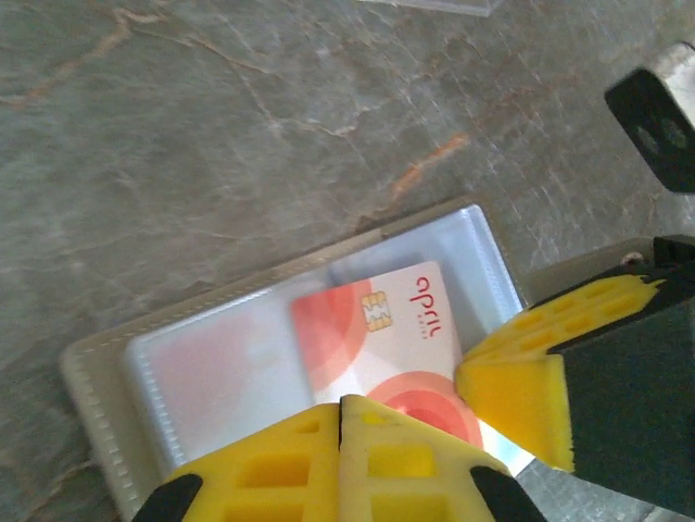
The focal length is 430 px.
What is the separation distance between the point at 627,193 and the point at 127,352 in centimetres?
26.9

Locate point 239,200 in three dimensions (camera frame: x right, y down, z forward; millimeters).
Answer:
(-32, -19, 133)

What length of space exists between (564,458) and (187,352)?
0.106 metres

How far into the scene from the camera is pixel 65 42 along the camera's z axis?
11.7cm

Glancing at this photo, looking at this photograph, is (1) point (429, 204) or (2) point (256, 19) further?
(1) point (429, 204)

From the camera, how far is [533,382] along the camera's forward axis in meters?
0.117

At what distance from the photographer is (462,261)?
0.543 ft

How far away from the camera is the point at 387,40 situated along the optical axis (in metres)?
0.177

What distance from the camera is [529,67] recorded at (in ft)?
0.733

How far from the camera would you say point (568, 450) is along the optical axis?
114 millimetres

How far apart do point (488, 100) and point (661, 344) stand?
0.138 metres

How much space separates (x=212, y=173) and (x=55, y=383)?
0.069m

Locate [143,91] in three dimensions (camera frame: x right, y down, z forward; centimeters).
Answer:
(-5.8, -5.0, 12.5)

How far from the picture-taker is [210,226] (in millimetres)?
127

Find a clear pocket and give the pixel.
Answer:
(269, 355)

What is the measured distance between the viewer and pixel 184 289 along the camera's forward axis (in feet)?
0.393

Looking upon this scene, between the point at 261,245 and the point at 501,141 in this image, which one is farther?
the point at 501,141

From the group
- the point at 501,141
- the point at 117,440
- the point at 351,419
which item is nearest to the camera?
the point at 351,419
